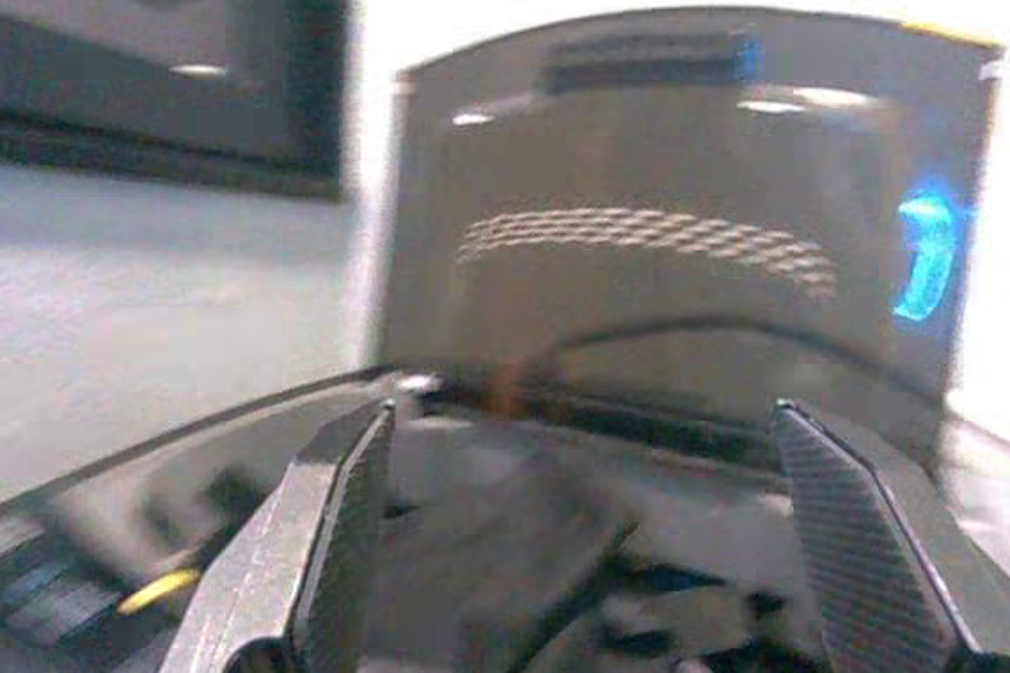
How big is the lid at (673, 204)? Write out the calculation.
True span ≈ 40.9 cm
Edge pixels: (401, 163), (966, 250)
Apparent span = √((966 − 401)² + (250 − 163)²) = 572 px
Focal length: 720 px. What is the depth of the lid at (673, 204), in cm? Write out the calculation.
Depth = focal length × true span / apparent span = 720 × 40.9 / 572 = 51.5 cm
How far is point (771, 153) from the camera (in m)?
0.468
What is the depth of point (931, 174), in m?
0.427
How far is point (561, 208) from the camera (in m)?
0.538
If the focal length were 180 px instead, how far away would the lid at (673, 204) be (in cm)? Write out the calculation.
Depth = focal length × true span / apparent span = 180 × 40.9 / 572 = 12.9 cm
